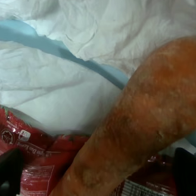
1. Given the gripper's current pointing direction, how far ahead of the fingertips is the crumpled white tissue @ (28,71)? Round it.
3 cm.
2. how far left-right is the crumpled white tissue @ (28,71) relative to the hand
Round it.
Left 4 cm.
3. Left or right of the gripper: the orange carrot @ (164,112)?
Right.
